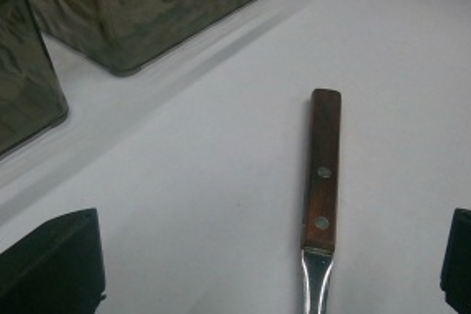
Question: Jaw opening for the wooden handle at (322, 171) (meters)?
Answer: approx. 0.013 meters

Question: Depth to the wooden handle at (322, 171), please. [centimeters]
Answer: approx. 15.8 centimeters

